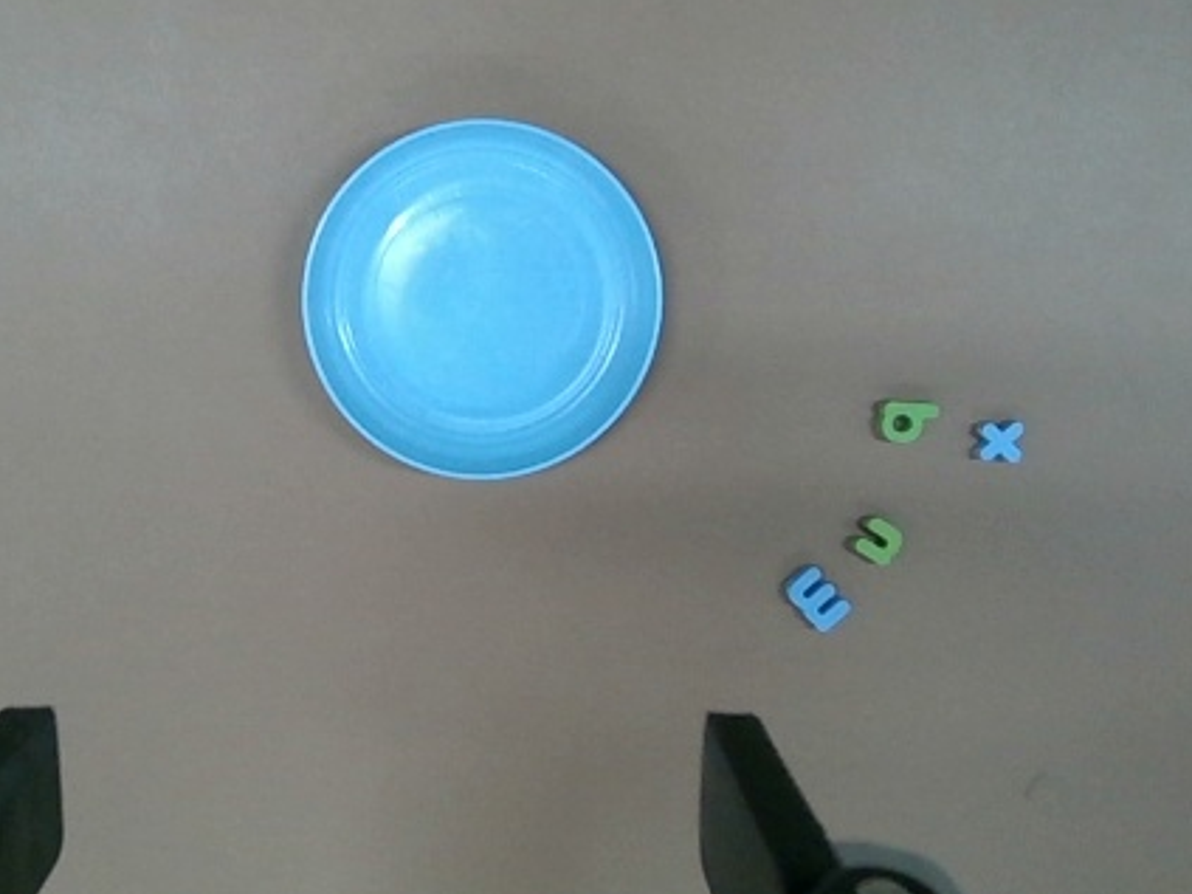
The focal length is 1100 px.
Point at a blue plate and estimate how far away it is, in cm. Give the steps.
Position in the image: (480, 280)
Opposite edges: (355, 426), (608, 173)
Apparent span = sqrt((608 - 355)**2 + (426 - 173)**2) = 358 px
Real span ~ 20.0 cm
Depth = focal length * real span / apparent span = 1100 * 20.0 / 358 = 61.5 cm
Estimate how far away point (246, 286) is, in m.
0.629
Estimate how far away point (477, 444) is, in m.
0.628
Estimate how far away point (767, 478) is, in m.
0.646
